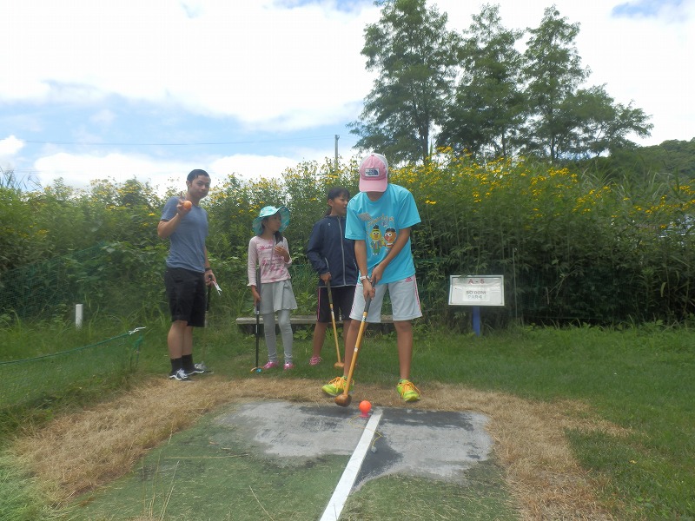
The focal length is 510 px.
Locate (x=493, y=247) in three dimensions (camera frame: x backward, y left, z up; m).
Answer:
(-6.81, -1.97, 0.18)

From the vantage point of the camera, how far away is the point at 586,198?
709 cm

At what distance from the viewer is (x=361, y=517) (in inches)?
87.9

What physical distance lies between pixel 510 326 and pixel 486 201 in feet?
5.50

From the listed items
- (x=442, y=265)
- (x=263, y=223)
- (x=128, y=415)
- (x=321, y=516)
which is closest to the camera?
(x=321, y=516)

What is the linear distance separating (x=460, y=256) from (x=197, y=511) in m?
5.11

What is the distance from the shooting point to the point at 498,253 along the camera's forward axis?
22.4 feet

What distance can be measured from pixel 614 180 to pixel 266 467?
26.0ft

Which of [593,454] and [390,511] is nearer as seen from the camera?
[390,511]

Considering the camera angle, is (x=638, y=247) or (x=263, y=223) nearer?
(x=263, y=223)

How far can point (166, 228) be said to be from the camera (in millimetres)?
4543

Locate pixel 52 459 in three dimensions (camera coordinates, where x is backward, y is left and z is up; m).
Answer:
(-2.86, 1.66, -1.12)

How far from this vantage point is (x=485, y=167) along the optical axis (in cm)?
770

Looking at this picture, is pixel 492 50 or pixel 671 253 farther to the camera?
pixel 492 50

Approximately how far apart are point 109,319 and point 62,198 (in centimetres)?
301

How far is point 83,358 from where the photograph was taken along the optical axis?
411 centimetres

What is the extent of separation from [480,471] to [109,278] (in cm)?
602

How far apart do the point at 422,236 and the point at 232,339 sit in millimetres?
2871

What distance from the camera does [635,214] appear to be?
7188mm

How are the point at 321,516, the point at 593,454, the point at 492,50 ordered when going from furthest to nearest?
1. the point at 492,50
2. the point at 593,454
3. the point at 321,516

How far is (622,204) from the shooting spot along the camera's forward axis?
739 cm

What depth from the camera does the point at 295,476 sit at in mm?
2656

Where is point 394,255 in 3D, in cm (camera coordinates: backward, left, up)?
(-395, -37, 4)
